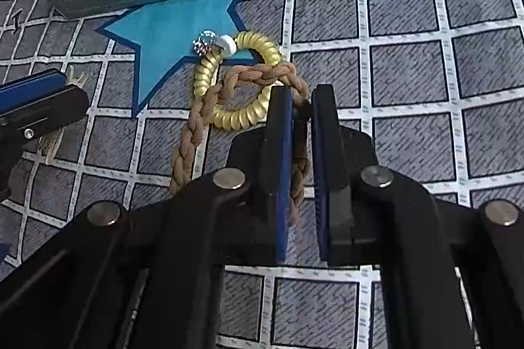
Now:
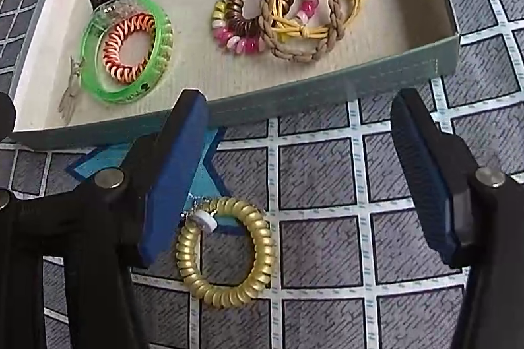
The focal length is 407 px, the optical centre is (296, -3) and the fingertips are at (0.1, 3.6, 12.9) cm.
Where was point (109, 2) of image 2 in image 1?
out of view
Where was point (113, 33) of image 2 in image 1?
out of view
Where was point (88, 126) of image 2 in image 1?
out of view
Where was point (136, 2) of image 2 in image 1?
out of view
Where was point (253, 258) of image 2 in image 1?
[264, 84]
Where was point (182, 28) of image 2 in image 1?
out of view
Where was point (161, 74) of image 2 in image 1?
out of view
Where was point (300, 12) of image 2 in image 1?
out of view
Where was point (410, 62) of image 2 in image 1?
out of view
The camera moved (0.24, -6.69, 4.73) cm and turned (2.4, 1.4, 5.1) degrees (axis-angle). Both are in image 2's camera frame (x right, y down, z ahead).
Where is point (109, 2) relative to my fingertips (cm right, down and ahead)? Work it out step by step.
In image 1: out of view, so can't triangulate
Depth ≈ 26.1 cm
Right of the camera ≈ -12.9 cm
Down from the camera ≈ 0.3 cm
Offset = (right, down, depth) - fingertips = (-12.9, 0.3, 26.1) - (0.1, 3.6, 12.9) = (-13.0, -3.3, 13.2) cm
Between the fingers? no
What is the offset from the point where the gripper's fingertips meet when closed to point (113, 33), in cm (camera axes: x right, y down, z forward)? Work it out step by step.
In image 1: out of view, so can't triangulate
Depth ≈ 26.5 cm
Right of the camera ≈ -12.9 cm
Down from the camera ≈ 2.5 cm
Offset = (right, down, depth) - fingertips = (-12.9, 2.5, 26.5) - (0.1, 3.6, 12.9) = (-13.0, -1.1, 13.6) cm
Between the fingers? no
